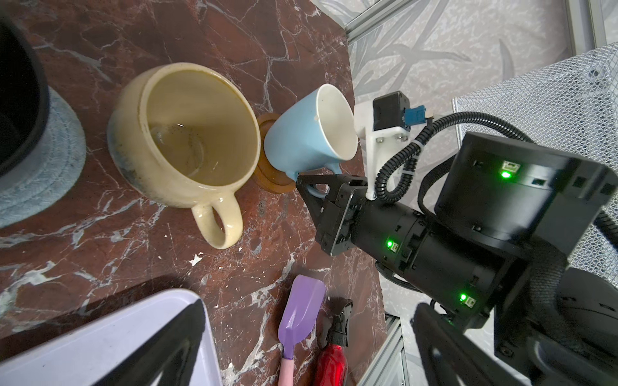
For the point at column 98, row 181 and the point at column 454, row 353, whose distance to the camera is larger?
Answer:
point at column 98, row 181
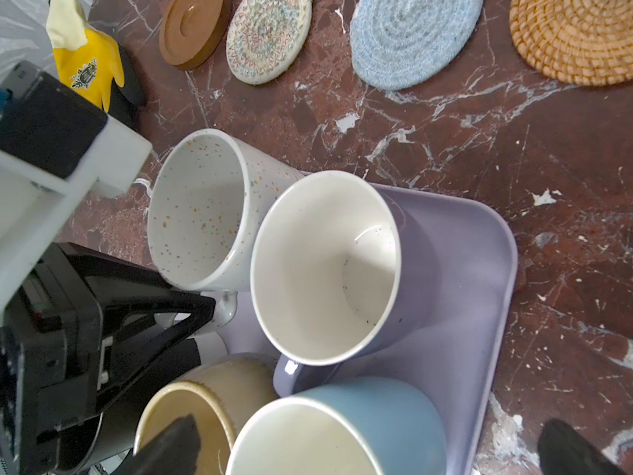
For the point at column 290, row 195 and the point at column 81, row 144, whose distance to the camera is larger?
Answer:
point at column 290, row 195
